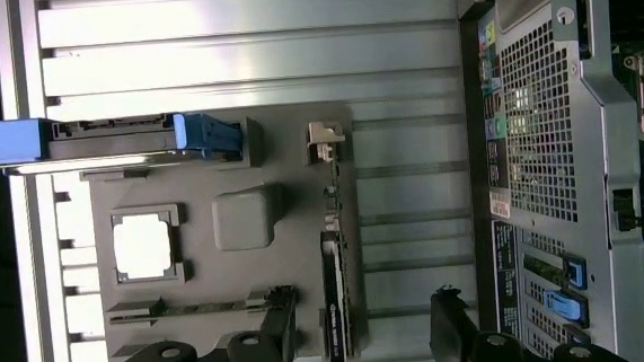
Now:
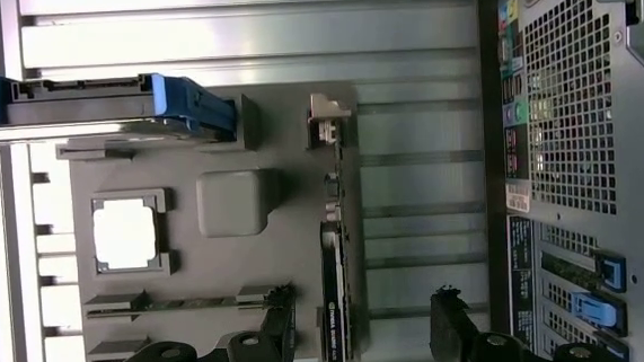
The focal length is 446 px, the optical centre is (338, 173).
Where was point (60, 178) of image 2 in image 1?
[80, 196]
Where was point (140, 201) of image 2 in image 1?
[155, 216]
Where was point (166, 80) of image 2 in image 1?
[185, 119]
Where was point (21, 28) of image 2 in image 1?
[42, 60]
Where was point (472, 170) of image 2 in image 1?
[458, 180]
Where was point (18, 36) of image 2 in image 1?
[39, 67]
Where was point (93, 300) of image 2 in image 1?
[114, 307]
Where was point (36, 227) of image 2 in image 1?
[60, 241]
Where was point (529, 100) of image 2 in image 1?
[507, 117]
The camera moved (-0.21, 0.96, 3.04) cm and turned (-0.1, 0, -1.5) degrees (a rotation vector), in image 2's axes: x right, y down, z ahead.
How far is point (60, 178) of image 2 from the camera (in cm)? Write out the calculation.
Same point in image 1: (80, 196)
Lens distortion: small
With the camera's turn undone = (80, 196) rotated by (0.1, 0, 1.5) degrees = (80, 188)
Disparity in x = 80 - 60 = 20 px
Pixels from centre = 80 - 338 = -258 px
Depth = (focal length * move right - pixels from centre * move ahead) / disparity = (446 * (-0.21) - (-258) * 3.04) / 20 = (-93.66 - (-784.32)) / 20 = 690.66 / 20 = 34.5 cm
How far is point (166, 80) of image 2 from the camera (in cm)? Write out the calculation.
Same point in image 1: (185, 119)
Lens distortion: small
With the camera's turn undone = (185, 119) rotated by (0.1, 0, 1.5) degrees = (186, 114)
Disparity in y = 114 - 80 = 34 px
Pixels from centre = 114 - 173 = -59 px
Depth = (focal length * move down - pixels from centre * move ahead) / disparity = (446 * 0.96 - (-59) * 3.04) / 34 = (428.16 - (-179.36)) / 34 = 607.52 / 34 = 17.9 cm
